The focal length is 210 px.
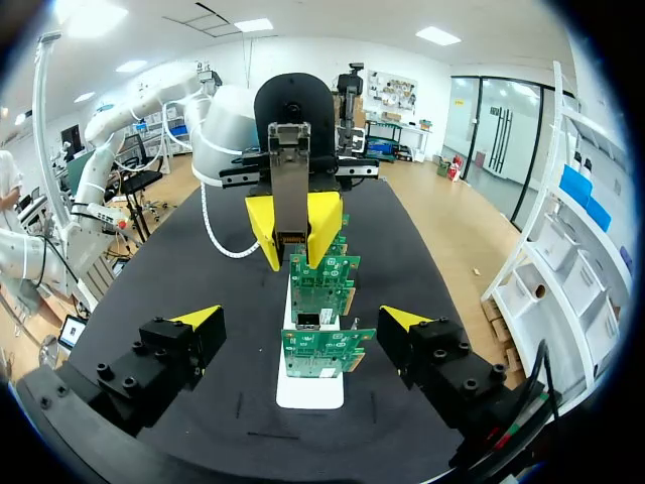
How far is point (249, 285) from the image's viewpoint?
1.131 ft

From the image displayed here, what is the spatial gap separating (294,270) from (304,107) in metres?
0.150

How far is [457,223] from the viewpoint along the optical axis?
2.018m

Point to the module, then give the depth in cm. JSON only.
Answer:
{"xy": [290, 171], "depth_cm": 7.7}

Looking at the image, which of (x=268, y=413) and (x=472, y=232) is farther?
(x=472, y=232)

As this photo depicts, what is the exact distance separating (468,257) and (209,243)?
6.656ft

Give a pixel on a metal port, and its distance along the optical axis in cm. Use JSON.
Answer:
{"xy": [309, 320], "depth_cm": 13.2}

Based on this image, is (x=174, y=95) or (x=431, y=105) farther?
(x=431, y=105)

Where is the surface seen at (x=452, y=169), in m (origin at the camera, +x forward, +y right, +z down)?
(3.207, 2.672, -1.220)

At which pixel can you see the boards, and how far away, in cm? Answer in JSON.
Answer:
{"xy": [319, 348], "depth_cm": 14.5}

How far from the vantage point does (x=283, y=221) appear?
9.1 centimetres

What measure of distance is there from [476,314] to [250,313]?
152.9 centimetres

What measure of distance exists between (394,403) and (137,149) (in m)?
2.889

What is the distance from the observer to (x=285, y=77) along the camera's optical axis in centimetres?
13.6

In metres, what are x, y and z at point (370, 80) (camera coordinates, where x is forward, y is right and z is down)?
(3.200, 1.181, -2.998)

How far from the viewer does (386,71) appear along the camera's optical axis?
3.046m

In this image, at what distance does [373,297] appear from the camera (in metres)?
0.329

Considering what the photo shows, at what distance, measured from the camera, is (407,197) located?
2.455 m

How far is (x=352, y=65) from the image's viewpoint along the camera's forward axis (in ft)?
6.020

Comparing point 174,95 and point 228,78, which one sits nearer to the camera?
point 174,95
